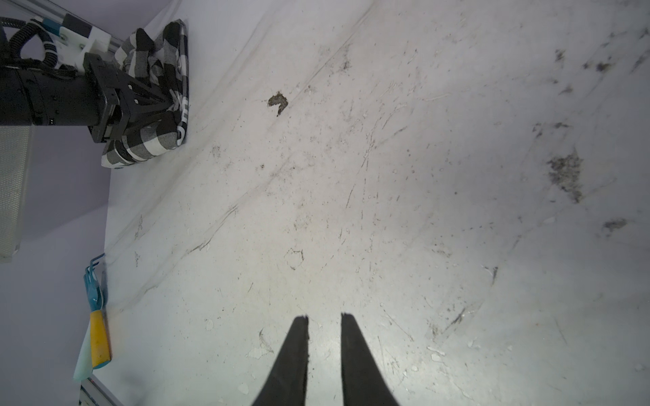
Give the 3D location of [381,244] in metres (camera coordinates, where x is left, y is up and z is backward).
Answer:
(-0.050, -0.037, -0.193)

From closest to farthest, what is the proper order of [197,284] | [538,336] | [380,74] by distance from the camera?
[538,336], [380,74], [197,284]

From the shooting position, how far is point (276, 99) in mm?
271

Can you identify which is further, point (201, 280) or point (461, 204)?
point (201, 280)

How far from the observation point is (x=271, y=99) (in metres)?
0.276

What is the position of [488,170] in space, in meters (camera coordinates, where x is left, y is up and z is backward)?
(-0.116, 0.017, -0.159)

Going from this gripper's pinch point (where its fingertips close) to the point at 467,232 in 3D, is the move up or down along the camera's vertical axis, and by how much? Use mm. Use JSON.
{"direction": "up", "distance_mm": 27}

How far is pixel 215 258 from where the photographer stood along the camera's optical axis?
0.996ft

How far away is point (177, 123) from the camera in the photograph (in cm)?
35.9

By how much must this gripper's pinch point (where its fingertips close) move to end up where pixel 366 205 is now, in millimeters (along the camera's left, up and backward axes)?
(-41, 44, -108)

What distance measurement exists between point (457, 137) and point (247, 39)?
11.53 inches

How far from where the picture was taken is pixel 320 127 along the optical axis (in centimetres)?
23.5

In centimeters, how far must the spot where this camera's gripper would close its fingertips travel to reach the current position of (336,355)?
13.7

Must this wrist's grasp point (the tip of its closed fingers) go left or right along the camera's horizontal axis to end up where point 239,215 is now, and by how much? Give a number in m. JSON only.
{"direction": "left", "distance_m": 0.102}

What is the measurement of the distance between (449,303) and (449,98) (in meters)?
0.143

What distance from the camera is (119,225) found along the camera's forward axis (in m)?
0.477

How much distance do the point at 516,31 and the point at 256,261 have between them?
11.58 inches

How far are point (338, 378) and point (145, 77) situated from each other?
1.599 feet

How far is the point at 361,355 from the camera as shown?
0.070m

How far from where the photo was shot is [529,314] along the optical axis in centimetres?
14.2

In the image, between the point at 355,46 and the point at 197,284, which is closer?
the point at 355,46

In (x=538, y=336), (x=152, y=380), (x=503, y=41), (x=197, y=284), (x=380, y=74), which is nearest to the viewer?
(x=538, y=336)

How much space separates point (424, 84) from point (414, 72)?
1.4 cm

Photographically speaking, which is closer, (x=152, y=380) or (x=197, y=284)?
(x=197, y=284)

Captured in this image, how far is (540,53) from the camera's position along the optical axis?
150 millimetres

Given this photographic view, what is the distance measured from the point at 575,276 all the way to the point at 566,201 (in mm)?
41

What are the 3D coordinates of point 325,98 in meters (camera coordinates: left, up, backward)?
(-0.003, 0.095, -0.235)
